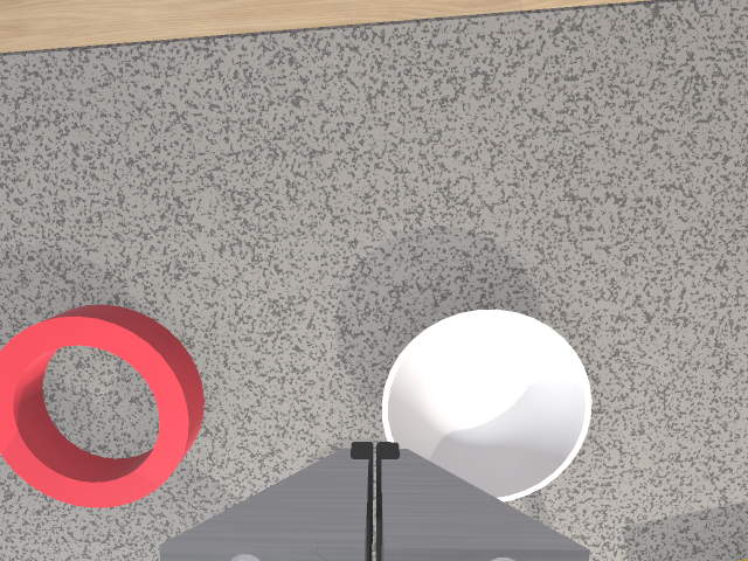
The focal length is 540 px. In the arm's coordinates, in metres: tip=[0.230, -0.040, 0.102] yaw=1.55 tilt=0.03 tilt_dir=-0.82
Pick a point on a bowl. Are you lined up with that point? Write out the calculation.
Bowl: at (490, 401)
Spot straight below the gripper: (382, 296)
Gap right in the picture ≈ 0.059 m
Gap up in the picture ≈ -0.057 m
Picture right, in the arm's axes = (cos(yaw), sin(yaw)) = (cos(1.55), sin(1.55)) = (0.021, 1.000)
Picture up, in the arm's axes = (-sin(yaw), cos(yaw)) = (-1.000, 0.021)
Move = gap right · picture right + gap up · picture up = 0.059 · (0.021, 1.000) + (-0.057) · (-1.000, 0.021) = (0.058, 0.058) m
Goal = tip + move = (0.230, -0.040) + (0.058, 0.058) = (0.288, 0.018) m
Distance to move = √(0.058² + 0.058²) = 0.082 m
Lined up (within 0.02 m)? 0.082 ≥ 0.02, so no
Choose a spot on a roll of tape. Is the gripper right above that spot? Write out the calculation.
Roll of tape: at (61, 457)
Spot straight below the gripper: (382, 296)
Gap right in the picture ≈ -0.174 m
Gap up in the picture ≈ -0.091 m
Picture right, in the arm's axes = (cos(yaw), sin(yaw)) = (cos(1.55), sin(1.55)) = (0.021, 1.000)
Picture up, in the arm's axes = (-sin(yaw), cos(yaw)) = (-1.000, 0.021)
Move = gap right · picture right + gap up · picture up = -0.174 · (0.021, 1.000) + (-0.091) · (-1.000, 0.021) = (0.087, -0.176) m
Goal = tip + move = (0.230, -0.040) + (0.087, -0.176) = (0.317, -0.216) m
Distance to move = √(0.087² + (-0.176)²) = 0.196 m
Lined up (within 0.02 m)? 0.196 ≥ 0.02, so no
